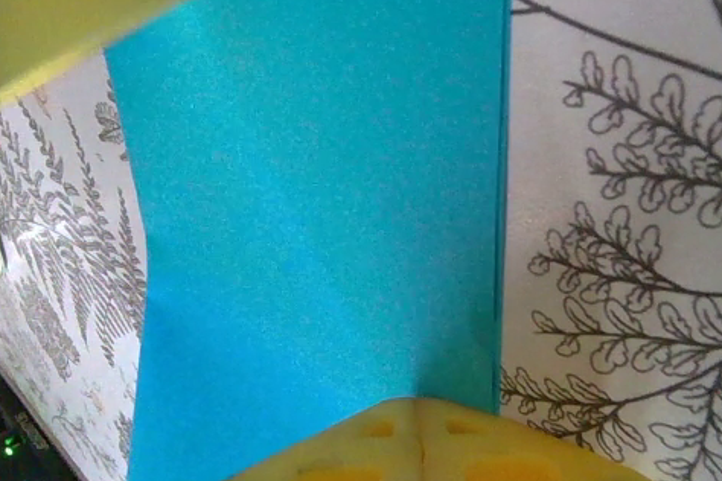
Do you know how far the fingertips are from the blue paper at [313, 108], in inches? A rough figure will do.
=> 2 inches
